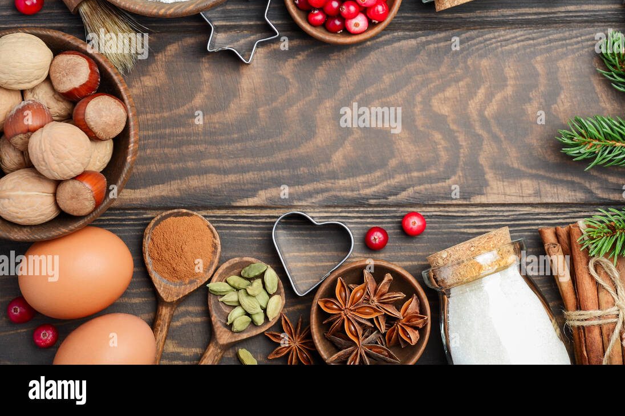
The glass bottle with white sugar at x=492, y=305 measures 55 millimetres across.
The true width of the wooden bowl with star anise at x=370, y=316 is 63 millimetres.
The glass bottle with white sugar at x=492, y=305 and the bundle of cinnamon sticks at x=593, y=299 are 57 millimetres apart.
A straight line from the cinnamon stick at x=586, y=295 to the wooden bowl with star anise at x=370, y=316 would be 115 millimetres long.
